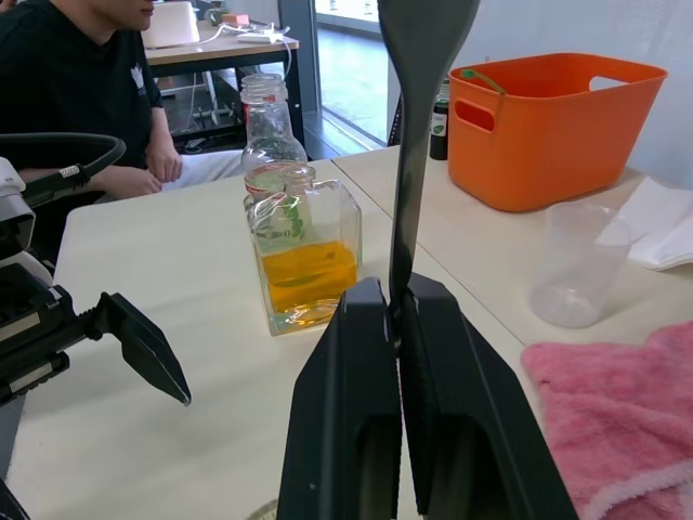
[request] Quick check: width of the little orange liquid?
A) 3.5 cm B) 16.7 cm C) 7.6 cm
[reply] C
